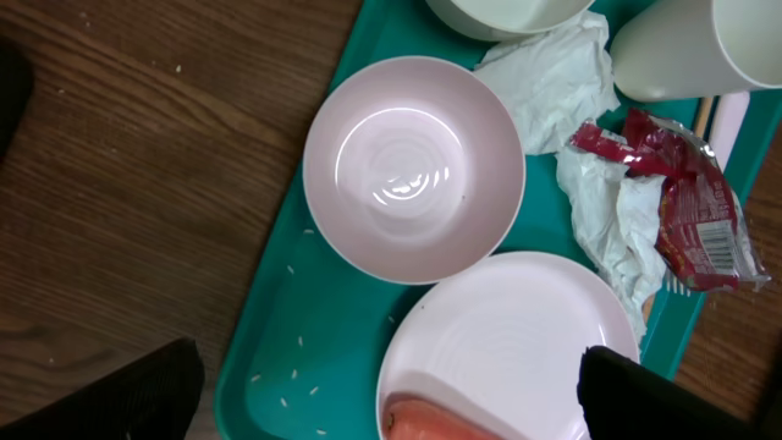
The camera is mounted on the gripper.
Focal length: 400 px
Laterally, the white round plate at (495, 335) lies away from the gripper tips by 7.2cm to the right.
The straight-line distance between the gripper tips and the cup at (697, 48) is 22.7cm.
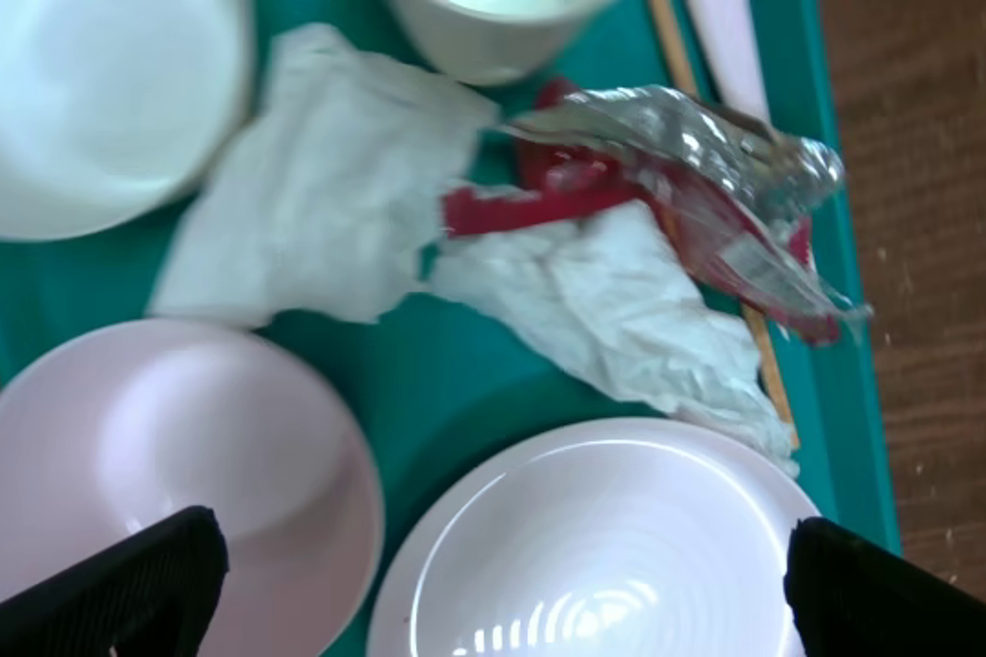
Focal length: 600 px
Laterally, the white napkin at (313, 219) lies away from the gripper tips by 6.0cm to the left.
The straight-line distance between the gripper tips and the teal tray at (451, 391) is 13.1cm.
